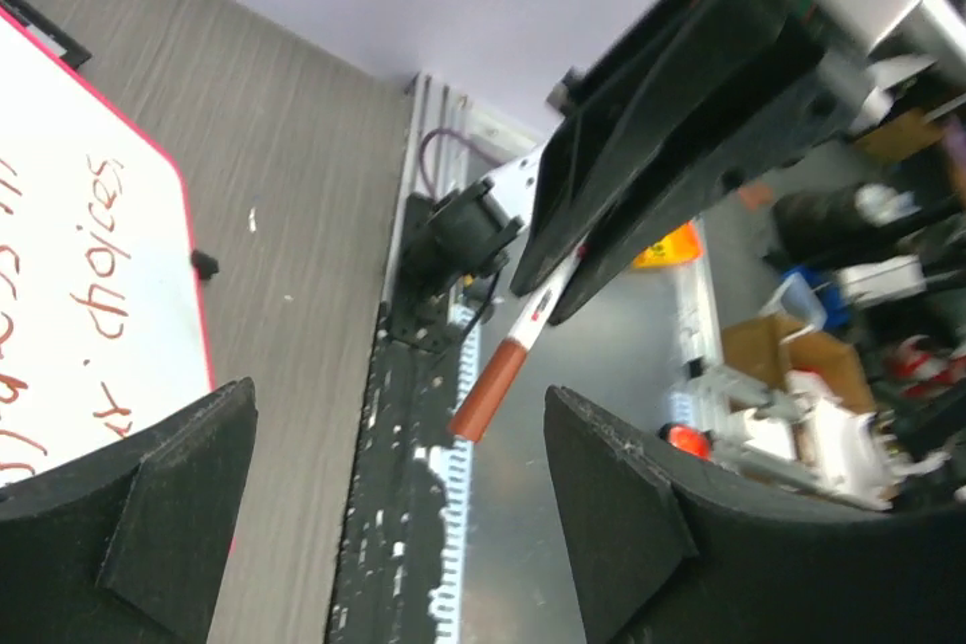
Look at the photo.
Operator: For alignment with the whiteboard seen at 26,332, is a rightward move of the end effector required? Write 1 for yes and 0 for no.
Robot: 0
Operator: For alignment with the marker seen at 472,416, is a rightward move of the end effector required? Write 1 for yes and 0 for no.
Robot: 1
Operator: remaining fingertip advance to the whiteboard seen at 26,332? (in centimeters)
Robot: 10.8
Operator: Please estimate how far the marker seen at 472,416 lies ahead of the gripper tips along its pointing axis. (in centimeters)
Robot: 2.2
